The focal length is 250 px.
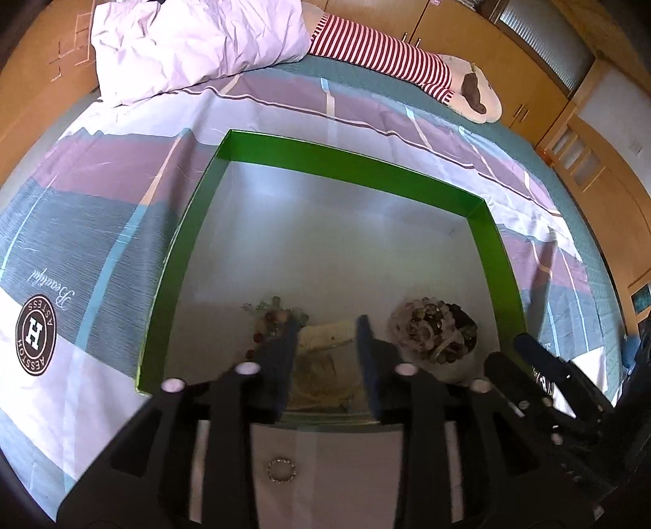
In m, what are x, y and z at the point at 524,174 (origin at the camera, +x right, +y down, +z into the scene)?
(0.590, -0.250, 0.534)

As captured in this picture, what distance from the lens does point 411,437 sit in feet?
0.155

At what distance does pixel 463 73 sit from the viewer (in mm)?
626

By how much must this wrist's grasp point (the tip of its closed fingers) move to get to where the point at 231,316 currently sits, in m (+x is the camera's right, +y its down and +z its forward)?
(-0.071, 0.009, 0.048)

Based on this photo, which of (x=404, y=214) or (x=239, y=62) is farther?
(x=239, y=62)

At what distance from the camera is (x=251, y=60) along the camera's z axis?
0.393 meters

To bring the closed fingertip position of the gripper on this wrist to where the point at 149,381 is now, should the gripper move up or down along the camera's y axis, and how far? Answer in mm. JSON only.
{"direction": "down", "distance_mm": 27}

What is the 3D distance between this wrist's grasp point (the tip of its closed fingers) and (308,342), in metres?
0.030

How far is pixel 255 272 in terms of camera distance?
203 mm

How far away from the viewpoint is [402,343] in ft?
0.642

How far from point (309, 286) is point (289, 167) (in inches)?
4.28

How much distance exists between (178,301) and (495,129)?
1215 millimetres

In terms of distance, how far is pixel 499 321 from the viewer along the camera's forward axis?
0.636 ft

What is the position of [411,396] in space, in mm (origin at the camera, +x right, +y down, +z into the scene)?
(26, 41, 63)

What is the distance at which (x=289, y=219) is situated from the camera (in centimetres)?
23.8

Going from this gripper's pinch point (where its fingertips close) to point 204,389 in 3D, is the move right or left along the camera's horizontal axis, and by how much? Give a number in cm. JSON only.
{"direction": "left", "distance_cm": 4.0}

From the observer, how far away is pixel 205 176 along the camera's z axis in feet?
0.504

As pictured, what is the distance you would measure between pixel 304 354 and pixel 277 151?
16.6 cm

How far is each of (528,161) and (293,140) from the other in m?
1.099

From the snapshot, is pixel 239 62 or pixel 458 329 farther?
pixel 239 62

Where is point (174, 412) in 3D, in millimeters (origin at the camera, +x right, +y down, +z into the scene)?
(-43, 43, 51)

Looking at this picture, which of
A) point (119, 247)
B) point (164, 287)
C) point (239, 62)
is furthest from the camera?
point (239, 62)

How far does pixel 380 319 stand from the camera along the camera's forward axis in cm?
21.1

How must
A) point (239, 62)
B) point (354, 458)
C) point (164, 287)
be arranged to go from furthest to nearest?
point (239, 62), point (354, 458), point (164, 287)

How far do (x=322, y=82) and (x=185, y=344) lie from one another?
0.556m

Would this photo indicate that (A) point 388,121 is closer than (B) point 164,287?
No

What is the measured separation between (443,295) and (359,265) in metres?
0.100
